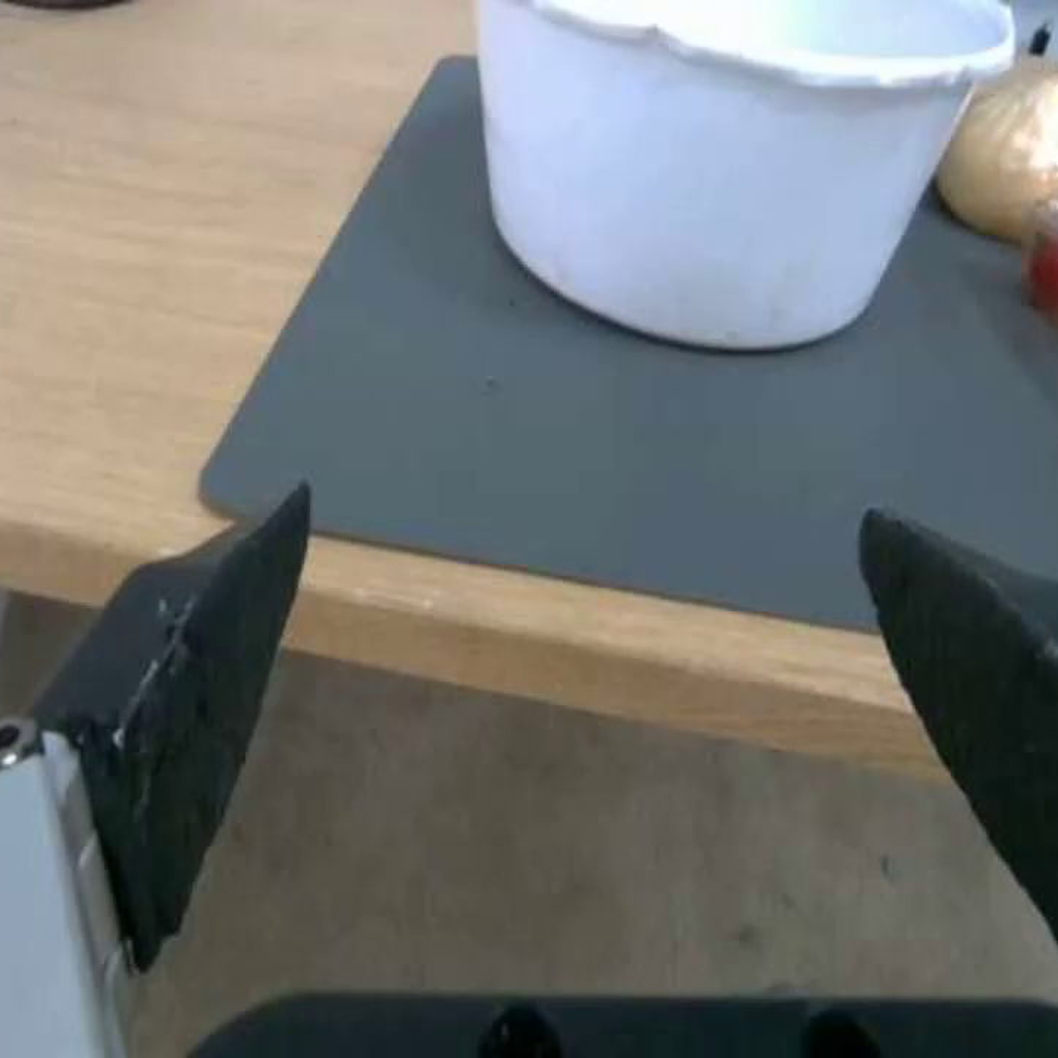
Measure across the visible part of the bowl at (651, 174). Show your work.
True span ~ 17.5 cm
Edge pixels: (490, 174), (930, 174)
Span in pixels = 930 - 490 = 440 px
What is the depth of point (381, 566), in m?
0.21
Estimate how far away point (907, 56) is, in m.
0.33
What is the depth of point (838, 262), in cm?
27.8
